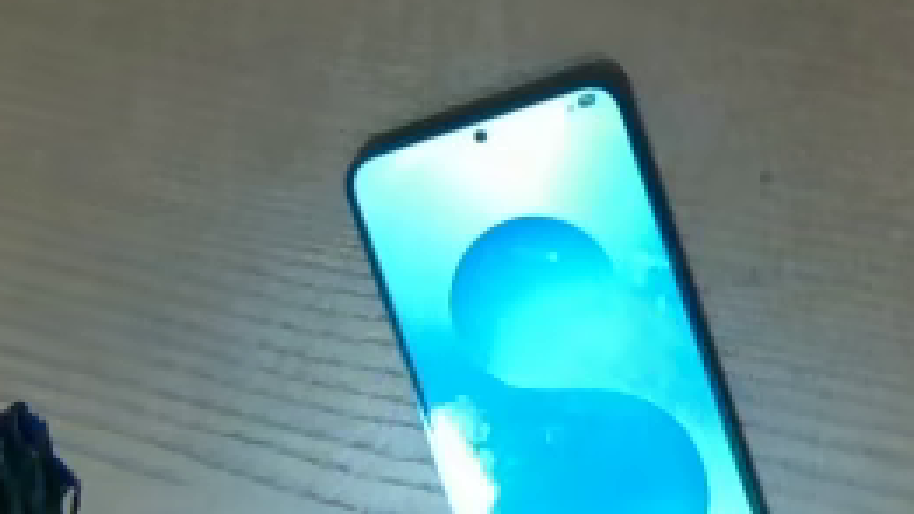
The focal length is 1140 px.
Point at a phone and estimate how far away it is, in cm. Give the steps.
Pixel: (523, 250)
Edges: (433, 443), (712, 352)
Span in the image = √((712 − 433)² + (443 − 352)²) = 293 px
Real span ≈ 7.6 cm
Distance from the camera = focal length × real span / span in the image = 1140 × 7.6 / 293 = 29.6 cm
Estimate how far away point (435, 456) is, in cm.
29.5
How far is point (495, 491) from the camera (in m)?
0.294
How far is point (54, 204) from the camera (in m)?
0.303
